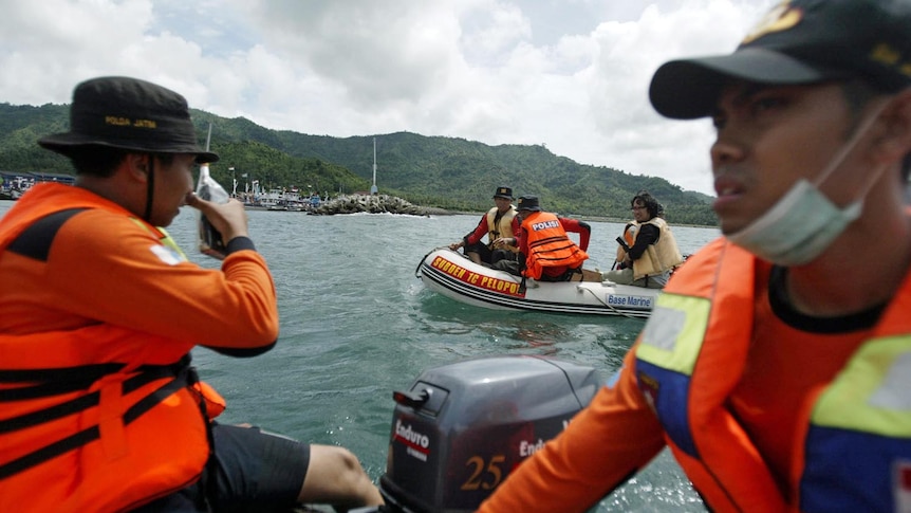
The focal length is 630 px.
The scene depth at the bucket hat @ (x=129, y=118) is 44.9in.
